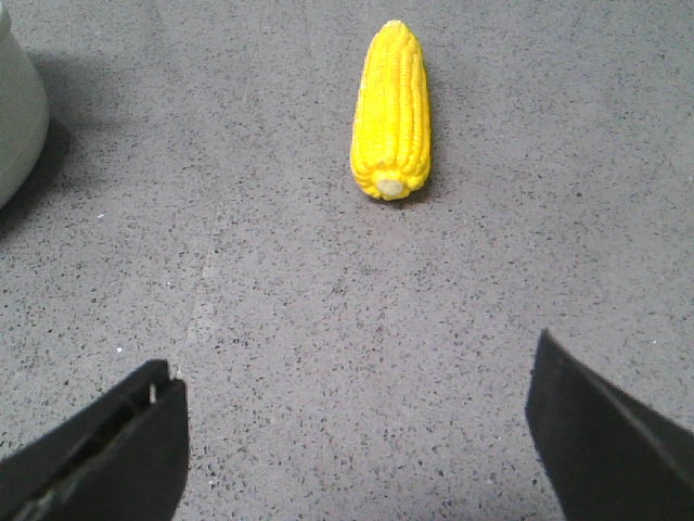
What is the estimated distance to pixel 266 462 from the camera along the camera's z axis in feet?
0.845

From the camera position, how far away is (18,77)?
348 millimetres

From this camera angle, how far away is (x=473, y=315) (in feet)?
0.978

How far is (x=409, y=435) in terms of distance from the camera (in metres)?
0.261

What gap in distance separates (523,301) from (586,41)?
267 mm

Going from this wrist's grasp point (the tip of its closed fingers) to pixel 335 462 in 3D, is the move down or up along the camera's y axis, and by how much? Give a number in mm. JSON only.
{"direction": "down", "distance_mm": 70}

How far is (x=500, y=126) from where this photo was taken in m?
0.391

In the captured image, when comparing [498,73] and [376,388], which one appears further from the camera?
[498,73]

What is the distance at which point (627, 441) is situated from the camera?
0.260ft

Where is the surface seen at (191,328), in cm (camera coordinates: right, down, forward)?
(-8.7, 4.6, 30.6)

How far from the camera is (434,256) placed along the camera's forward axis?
0.324 metres

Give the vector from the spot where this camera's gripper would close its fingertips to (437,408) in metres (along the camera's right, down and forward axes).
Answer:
(0.044, 0.048, 0.151)

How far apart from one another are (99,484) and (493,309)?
0.249 metres

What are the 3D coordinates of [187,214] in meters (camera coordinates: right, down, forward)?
(-0.105, -0.023, 0.360)

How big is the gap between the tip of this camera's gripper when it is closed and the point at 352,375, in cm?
16.9

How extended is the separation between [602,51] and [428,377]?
1.056 feet

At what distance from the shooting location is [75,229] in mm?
357

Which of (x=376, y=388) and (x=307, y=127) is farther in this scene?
(x=307, y=127)

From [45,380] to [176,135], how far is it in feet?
0.656

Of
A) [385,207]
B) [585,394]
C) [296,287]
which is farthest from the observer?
[385,207]

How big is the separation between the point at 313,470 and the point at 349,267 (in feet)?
0.388

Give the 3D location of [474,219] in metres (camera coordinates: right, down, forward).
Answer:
(0.083, -0.018, 0.340)

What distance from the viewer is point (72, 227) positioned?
0.359m

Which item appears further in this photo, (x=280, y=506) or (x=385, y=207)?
(x=385, y=207)

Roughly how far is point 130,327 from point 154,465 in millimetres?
226

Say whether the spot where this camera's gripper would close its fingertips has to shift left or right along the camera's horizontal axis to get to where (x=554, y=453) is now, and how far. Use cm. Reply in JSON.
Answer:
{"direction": "right", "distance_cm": 3.8}

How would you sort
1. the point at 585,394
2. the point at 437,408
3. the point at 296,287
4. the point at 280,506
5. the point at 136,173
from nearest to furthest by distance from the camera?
the point at 585,394, the point at 280,506, the point at 437,408, the point at 296,287, the point at 136,173
